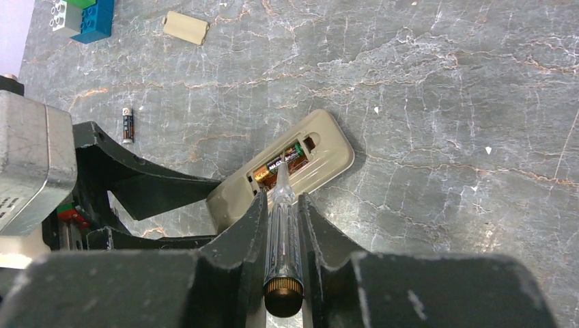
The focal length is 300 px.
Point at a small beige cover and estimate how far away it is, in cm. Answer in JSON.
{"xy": [184, 26], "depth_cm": 30.4}
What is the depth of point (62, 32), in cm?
38.3
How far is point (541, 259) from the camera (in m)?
0.158
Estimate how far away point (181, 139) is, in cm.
30.2
